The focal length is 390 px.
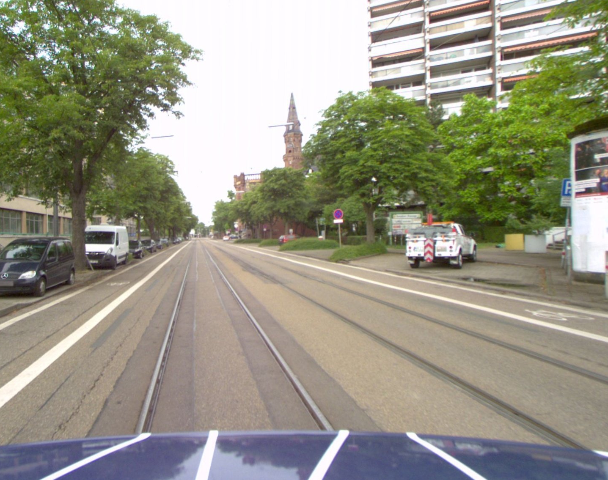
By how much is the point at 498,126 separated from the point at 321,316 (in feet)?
91.2

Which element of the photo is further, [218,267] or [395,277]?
[218,267]

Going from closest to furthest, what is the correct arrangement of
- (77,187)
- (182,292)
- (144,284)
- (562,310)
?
(562,310) < (182,292) < (144,284) < (77,187)

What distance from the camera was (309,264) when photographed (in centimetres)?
2139

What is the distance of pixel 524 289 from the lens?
41.5 ft

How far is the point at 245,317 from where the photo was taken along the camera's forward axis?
795 centimetres

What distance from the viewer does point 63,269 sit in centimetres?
1168

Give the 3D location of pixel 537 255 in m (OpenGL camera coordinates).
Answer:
(11.63, -0.82, -23.48)

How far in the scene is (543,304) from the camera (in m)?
10.3

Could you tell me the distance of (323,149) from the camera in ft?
83.2

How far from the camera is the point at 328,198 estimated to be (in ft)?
166

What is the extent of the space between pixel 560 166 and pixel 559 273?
13.2 ft

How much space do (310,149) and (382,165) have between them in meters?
4.84

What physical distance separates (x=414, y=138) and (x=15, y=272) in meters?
21.5

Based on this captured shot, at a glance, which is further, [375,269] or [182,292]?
[375,269]

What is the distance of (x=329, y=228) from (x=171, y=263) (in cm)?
3229

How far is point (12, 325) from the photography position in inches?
274

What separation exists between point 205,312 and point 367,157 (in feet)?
55.5

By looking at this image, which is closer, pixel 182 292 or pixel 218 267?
pixel 182 292

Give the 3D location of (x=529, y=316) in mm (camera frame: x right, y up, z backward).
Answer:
(4284, -1517, -8950)

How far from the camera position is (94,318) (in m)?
7.52

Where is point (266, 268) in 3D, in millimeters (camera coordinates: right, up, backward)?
(-2021, -1414, -19070)

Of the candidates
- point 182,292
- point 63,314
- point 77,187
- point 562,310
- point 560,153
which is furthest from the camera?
point 560,153
